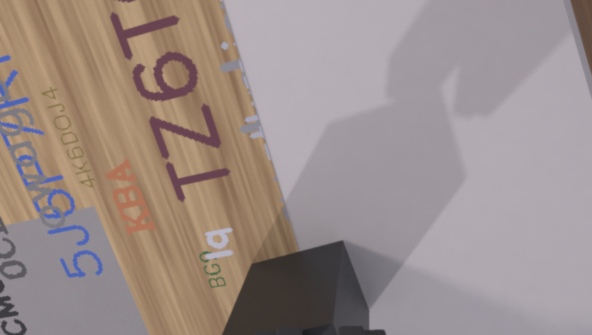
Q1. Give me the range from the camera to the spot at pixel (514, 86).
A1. About 0.133 m.

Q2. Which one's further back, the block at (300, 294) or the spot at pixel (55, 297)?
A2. The spot at pixel (55, 297).

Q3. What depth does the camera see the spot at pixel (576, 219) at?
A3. About 0.142 m.

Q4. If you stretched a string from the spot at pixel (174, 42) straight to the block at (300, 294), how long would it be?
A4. About 0.073 m.

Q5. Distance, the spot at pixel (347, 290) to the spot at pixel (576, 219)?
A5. About 0.064 m.

